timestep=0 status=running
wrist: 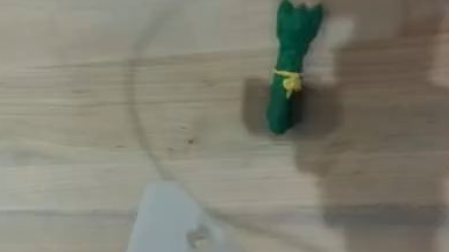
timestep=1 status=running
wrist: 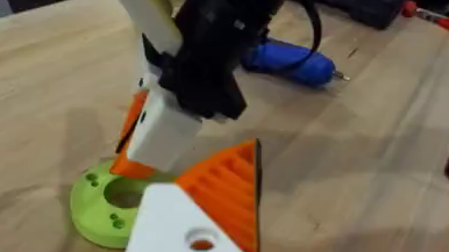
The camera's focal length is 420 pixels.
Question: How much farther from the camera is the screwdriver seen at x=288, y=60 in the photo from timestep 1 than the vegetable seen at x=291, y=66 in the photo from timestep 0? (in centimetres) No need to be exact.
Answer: 23 centimetres

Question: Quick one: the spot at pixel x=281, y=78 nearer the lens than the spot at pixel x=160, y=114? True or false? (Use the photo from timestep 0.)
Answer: True

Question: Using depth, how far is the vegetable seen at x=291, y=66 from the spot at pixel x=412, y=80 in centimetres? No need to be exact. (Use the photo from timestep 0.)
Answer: Around 9 centimetres

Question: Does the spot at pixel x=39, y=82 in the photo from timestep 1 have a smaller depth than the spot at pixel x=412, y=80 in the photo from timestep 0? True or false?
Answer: False

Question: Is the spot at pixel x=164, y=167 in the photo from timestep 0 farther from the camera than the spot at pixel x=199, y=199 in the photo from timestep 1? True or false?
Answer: True

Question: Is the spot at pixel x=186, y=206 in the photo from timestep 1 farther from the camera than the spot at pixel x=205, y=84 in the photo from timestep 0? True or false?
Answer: False

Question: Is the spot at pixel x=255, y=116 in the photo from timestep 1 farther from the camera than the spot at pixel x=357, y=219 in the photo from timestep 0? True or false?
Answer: True

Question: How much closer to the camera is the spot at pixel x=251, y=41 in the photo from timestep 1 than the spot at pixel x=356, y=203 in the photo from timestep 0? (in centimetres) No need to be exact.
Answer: 5 centimetres

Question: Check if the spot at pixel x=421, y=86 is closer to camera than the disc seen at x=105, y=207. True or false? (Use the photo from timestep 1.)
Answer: False

